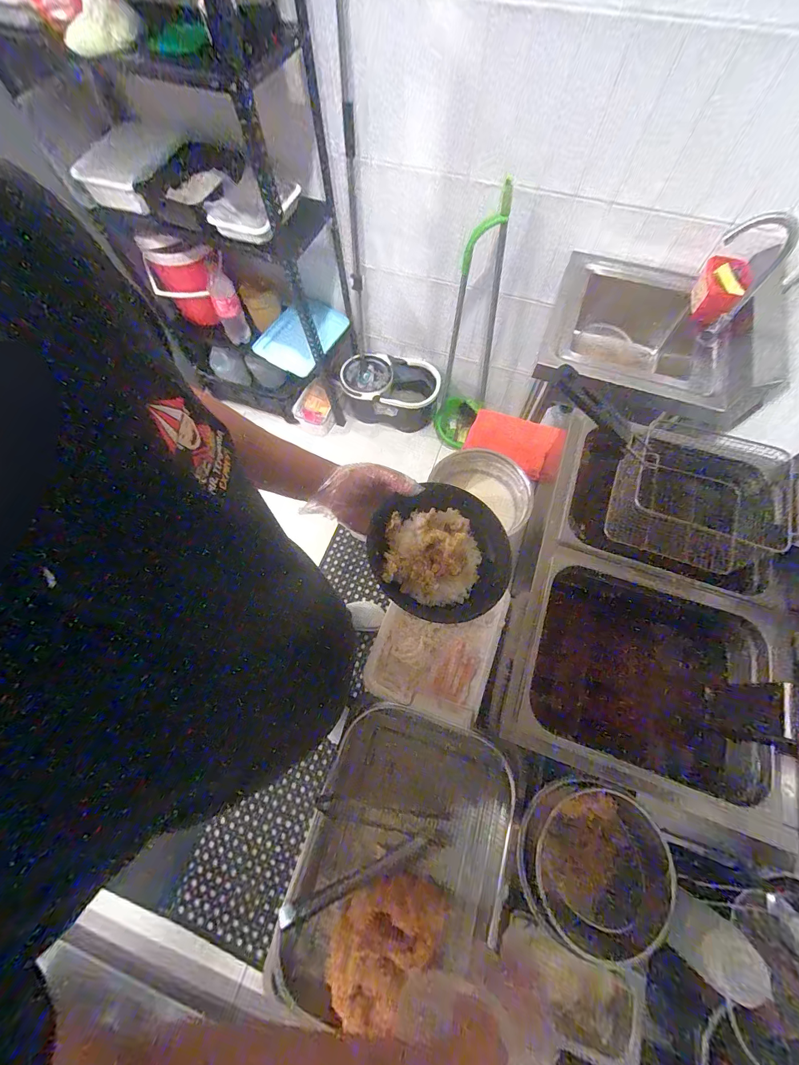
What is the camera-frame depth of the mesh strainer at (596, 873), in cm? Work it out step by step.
Opposite edges: (594, 784), (594, 963)
True size across the line of sight: about 23.7 cm
Apparent size = 963 - 784 = 179 px
Focal length: about 370 px
Distance from the camera = focal length * true size / apparent size = 370 * 23.7 / 179 = 49.0 cm
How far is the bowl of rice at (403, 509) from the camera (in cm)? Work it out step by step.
Opposite edges: (366, 550), (511, 550)
True size across the line of sight: about 19.2 cm
Apparent size = 511 - 366 = 145 px
Distance from the camera = focal length * true size / apparent size = 370 * 19.2 / 145 = 49.0 cm
